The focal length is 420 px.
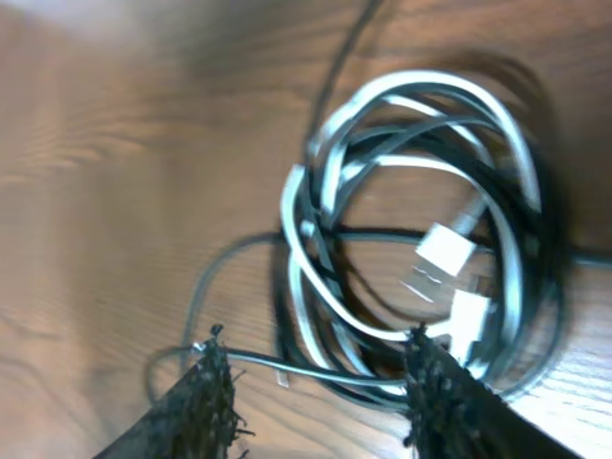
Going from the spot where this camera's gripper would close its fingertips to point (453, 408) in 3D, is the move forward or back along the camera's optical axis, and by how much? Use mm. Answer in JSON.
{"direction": "back", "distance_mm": 27}

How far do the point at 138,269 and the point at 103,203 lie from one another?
8.8 cm

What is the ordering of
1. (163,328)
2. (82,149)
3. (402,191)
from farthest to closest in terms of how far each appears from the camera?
(82,149), (163,328), (402,191)

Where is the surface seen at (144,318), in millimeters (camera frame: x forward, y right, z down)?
(328, -128, 70)

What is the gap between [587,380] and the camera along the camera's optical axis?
0.453ft

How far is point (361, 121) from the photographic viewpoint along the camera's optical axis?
189mm

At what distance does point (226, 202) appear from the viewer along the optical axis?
0.873 feet

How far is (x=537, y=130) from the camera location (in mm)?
151

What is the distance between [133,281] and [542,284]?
30.0 cm

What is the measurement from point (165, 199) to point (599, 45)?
0.901 feet

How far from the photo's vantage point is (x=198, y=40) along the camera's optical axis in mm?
295

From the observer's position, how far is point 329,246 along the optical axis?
7.89 inches

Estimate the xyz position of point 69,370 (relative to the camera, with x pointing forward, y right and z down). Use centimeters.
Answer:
(42.3, -24.3, 14.5)

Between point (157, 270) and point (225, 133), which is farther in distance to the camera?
point (157, 270)

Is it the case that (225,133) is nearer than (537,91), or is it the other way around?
(537,91)

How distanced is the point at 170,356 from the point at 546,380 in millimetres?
245

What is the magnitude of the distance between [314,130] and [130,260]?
0.211 meters

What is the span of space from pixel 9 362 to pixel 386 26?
629mm

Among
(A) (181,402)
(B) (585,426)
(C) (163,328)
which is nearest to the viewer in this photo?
(A) (181,402)

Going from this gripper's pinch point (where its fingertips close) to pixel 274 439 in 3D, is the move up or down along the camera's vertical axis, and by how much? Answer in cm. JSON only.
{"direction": "down", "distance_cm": 8.3}

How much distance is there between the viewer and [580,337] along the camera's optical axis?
140 millimetres

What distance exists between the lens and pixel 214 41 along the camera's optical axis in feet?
0.922

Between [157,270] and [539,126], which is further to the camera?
[157,270]

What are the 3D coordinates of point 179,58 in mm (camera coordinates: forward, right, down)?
(309, -95, -129)

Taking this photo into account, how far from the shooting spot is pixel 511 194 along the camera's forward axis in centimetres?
14.7

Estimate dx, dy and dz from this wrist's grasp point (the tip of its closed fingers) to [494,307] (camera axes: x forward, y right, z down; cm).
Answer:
(5.2, 6.7, -0.6)

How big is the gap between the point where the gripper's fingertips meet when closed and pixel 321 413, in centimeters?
13.0
